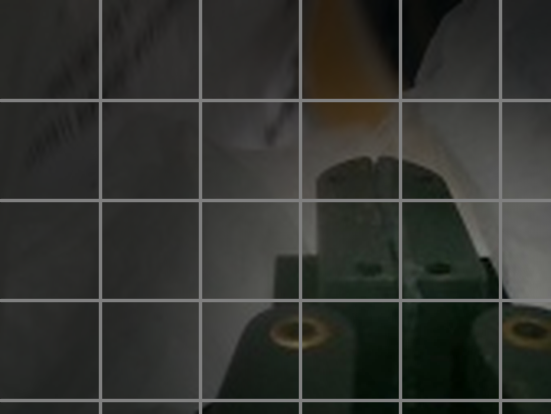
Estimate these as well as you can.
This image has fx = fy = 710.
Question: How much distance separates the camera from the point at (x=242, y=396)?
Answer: 2.4 inches

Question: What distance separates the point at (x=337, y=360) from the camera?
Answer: 2.6 inches

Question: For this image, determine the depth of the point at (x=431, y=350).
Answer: 3.0 inches

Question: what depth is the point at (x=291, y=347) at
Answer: 2.7 inches

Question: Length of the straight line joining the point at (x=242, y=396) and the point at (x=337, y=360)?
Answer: 0.4 inches

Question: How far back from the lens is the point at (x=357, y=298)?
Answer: 3.1 inches

